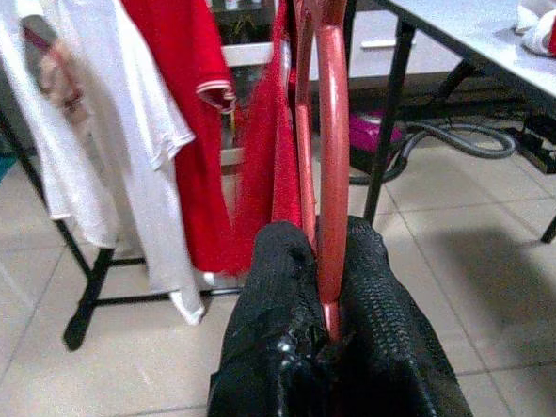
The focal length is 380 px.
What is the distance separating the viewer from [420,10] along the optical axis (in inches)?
21.42

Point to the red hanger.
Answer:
(334,154)

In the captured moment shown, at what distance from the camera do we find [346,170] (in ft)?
0.203

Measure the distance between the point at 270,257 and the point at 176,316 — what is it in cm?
92.9

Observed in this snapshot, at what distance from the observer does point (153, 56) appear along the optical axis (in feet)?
1.795

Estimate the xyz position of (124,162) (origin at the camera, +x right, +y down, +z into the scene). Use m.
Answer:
(-0.287, -0.087, 0.709)

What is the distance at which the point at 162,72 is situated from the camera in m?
0.557

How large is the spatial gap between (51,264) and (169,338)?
0.447 metres

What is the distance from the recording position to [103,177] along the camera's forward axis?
76.7cm

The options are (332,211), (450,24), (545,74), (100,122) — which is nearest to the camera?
(332,211)

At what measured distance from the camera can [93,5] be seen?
0.512m

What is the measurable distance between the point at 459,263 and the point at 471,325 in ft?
0.598

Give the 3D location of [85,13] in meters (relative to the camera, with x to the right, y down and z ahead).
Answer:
(-0.275, -0.278, 0.532)

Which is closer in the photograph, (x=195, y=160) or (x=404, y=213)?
(x=195, y=160)

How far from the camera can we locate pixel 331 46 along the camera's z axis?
2.43 inches

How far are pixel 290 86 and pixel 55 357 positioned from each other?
38.15 inches

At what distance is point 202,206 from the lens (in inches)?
29.03

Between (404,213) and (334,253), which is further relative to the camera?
(404,213)
